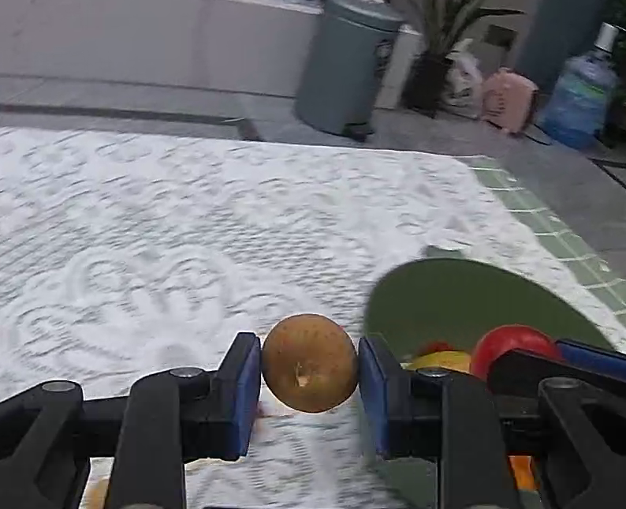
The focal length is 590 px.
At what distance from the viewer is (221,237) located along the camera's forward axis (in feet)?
1.629

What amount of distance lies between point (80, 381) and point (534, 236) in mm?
534

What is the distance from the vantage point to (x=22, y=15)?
143.1 cm

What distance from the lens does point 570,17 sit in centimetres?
243.0

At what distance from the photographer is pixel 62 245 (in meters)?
0.428

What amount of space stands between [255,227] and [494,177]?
0.402 m

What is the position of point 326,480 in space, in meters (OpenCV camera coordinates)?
(0.007, 0.133, 0.327)

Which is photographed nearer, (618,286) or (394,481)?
(394,481)

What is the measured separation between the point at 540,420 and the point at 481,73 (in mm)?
2577

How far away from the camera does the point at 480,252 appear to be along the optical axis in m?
0.595

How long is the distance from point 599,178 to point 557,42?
2.416 feet

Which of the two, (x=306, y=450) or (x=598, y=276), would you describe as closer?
(x=306, y=450)

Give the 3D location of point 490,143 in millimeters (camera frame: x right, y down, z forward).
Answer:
(686, -422, 2169)

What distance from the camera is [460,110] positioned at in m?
2.274

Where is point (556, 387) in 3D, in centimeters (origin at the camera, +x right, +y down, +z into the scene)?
(4.4, 2.5, 9.8)

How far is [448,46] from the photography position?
83.16 inches

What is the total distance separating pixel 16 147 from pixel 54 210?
0.111 meters

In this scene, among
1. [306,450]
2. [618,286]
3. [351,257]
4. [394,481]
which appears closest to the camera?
[394,481]

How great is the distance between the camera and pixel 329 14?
5.411ft

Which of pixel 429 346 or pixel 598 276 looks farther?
pixel 598 276

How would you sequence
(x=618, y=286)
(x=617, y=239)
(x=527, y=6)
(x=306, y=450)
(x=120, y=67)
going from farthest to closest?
(x=527, y=6) → (x=617, y=239) → (x=120, y=67) → (x=618, y=286) → (x=306, y=450)

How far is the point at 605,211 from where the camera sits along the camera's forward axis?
1973 mm

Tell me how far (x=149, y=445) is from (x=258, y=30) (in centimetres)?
182.0
